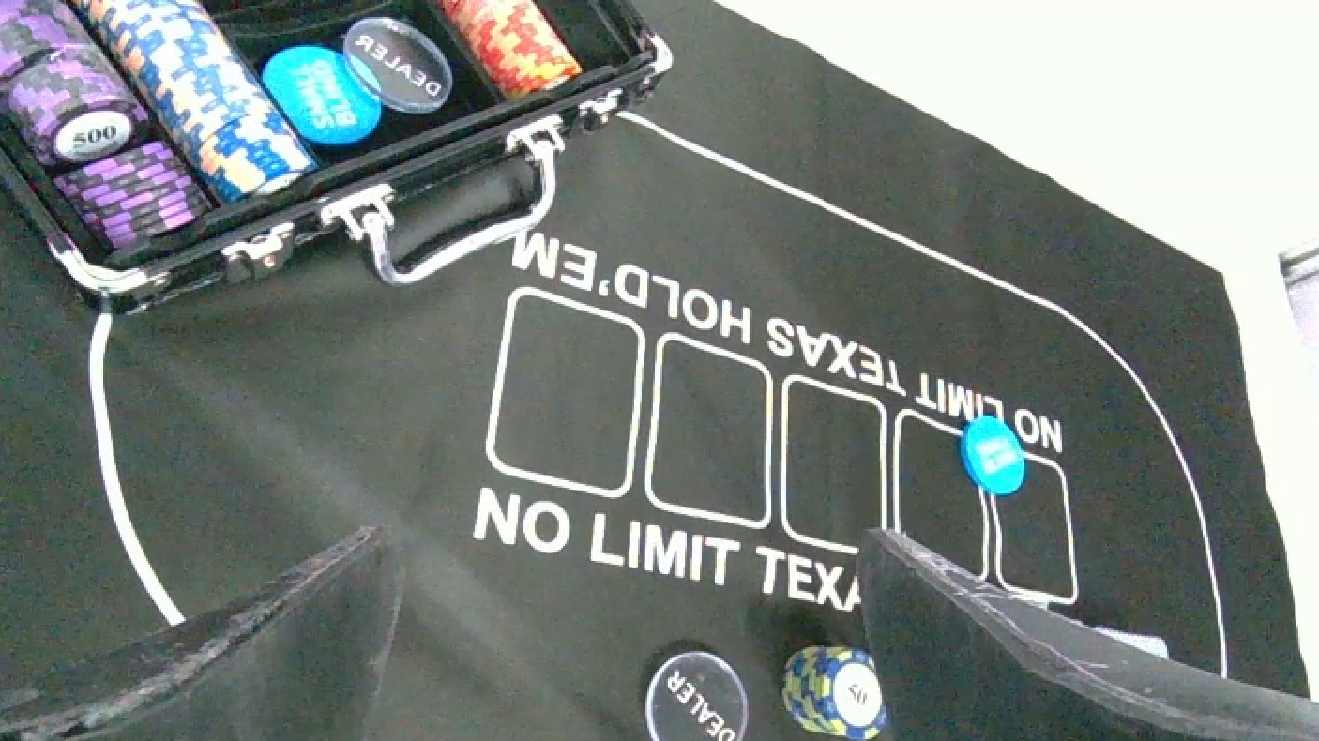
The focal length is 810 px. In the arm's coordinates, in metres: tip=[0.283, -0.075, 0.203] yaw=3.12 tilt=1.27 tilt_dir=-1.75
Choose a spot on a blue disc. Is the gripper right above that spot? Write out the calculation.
Blue disc: pixel (989, 445)
Where the gripper would land: (408, 652)
Error right in the picture ≈ 0.340 m
Error up in the picture ≈ 0.138 m
Picture right, in the arm's axes = (cos(yaw), sin(yaw)) = (cos(3.12), sin(3.12)) = (-1.000, 0.022)
Picture up, in the arm's axes = (-sin(yaw), cos(yaw)) = (-0.022, -1.000)
Move = error right × picture right + error up × picture up = 0.340 × (-1.000, 0.022) + 0.138 × (-0.022, -1.000) = (-0.343, -0.131) m
New position = tip + move = (0.283, -0.075) + (-0.343, -0.131) = (-0.060, -0.206) m
Distance to move = √((-0.343)² + (-0.131)²) = 0.367 m
Lined up (within 0.02 m)? 0.367 ≥ 0.02, so no
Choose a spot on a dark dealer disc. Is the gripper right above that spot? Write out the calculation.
Dark dealer disc: pixel (697, 704)
Where the gripper would land: (408, 652)
Error right in the picture ≈ 0.129 m
Error up in the picture ≈ -0.017 m
Picture right, in the arm's axes = (cos(yaw), sin(yaw)) = (cos(3.12), sin(3.12)) = (-1.000, 0.022)
Picture up, in the arm's axes = (-sin(yaw), cos(yaw)) = (-0.022, -1.000)
Move = error right × picture right + error up × picture up = 0.129 × (-1.000, 0.022) + (-0.017) × (-0.022, -1.000) = (-0.129, 0.020) m
New position = tip + move = (0.283, -0.075) + (-0.129, 0.020) = (0.154, -0.055) m
Distance to move = √((-0.129)² + 0.020²) = 0.131 m
Lined up (within 0.02 m)? 0.131 ≥ 0.02, so no
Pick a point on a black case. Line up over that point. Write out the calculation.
Black case: pixel (449, 188)
Where the gripper would land: (408, 652)
Error right in the picture ≈ -0.004 m
Error up in the picture ≈ 0.209 m
Picture right, in the arm's axes = (cos(yaw), sin(yaw)) = (cos(3.12), sin(3.12)) = (-1.000, 0.022)
Picture up, in the arm's axes = (-sin(yaw), cos(yaw)) = (-0.022, -1.000)
Move = error right × picture right + error up × picture up = -0.004 × (-1.000, 0.022) + 0.209 × (-0.022, -1.000) = (-0.001, -0.209) m
New position = tip + move = (0.283, -0.075) + (-0.001, -0.209) = (0.282, -0.284) m
Distance to move = √((-0.001)² + (-0.209)²) = 0.209 m
Lined up before moving (within 0.02 m)? 0.209 ≥ 0.02, so no
